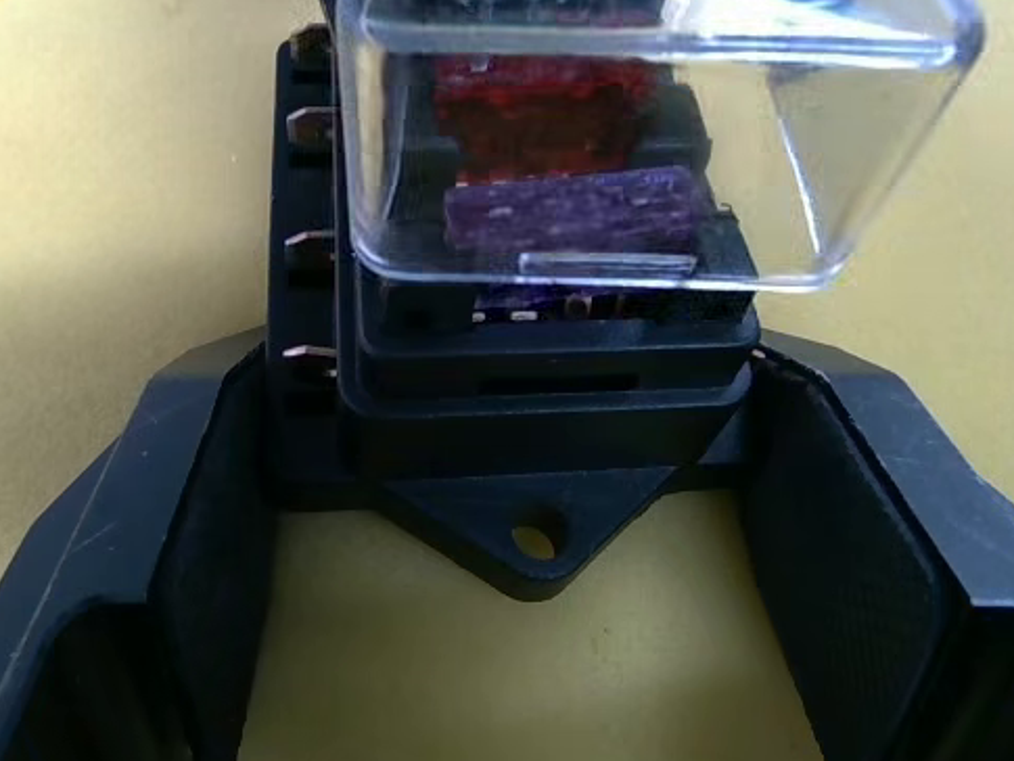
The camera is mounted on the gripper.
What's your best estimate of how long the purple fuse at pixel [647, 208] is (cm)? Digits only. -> 2.0
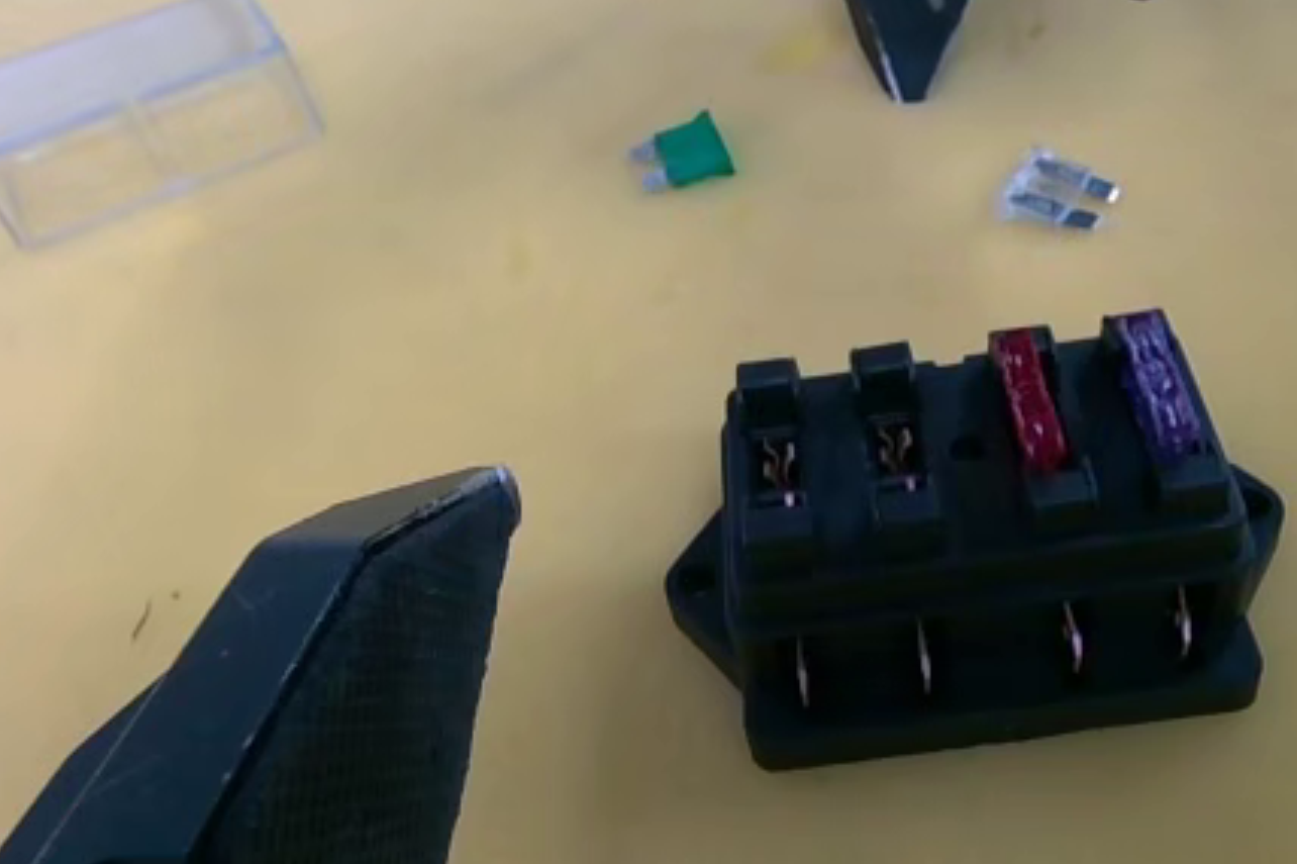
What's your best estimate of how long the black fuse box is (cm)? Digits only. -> 8.1
